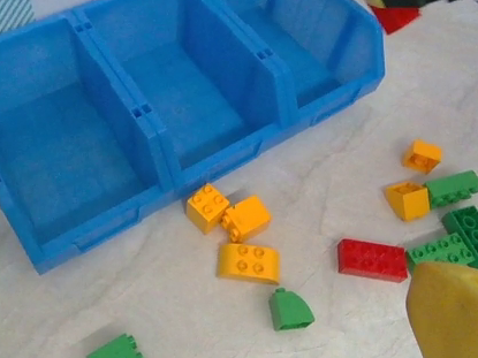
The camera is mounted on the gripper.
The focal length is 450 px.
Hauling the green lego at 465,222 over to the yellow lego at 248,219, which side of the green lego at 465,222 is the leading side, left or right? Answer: left
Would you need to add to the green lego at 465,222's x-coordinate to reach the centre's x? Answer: no
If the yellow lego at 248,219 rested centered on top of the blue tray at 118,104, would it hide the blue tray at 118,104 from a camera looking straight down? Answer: no
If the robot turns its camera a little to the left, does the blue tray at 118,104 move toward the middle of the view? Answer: yes
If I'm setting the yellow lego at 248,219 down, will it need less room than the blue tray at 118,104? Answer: yes
